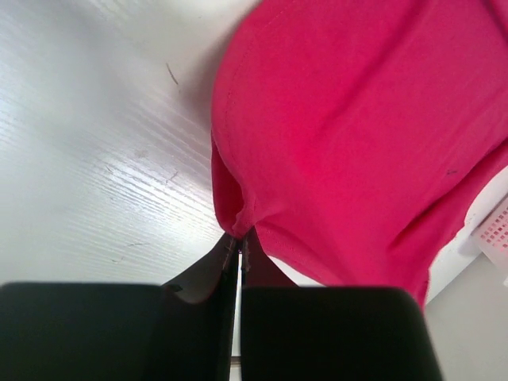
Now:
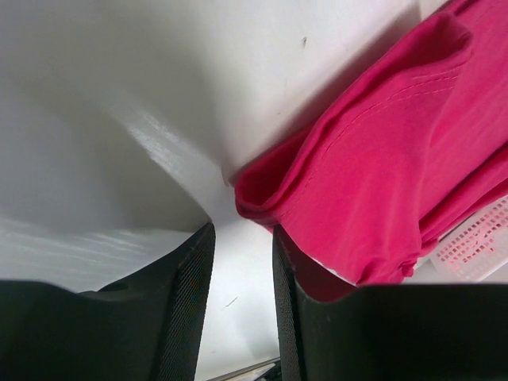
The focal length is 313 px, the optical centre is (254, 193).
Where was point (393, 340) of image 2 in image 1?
on the gripper
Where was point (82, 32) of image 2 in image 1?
out of view
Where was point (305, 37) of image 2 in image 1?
out of view
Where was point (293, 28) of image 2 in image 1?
out of view
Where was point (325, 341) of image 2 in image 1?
on the gripper
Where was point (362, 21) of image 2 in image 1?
out of view
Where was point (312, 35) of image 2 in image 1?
out of view
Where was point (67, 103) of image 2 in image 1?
out of view
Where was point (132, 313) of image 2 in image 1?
on the gripper
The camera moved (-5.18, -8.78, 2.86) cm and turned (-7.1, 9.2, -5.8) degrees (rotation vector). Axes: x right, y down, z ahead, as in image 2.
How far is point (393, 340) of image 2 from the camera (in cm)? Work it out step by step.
In image 1: it moves with the camera, so can't triangulate
Estimated depth ≈ 3.0 cm
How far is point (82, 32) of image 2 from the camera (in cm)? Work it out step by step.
In image 1: out of view, so can't triangulate
Estimated depth ≈ 6.6 cm
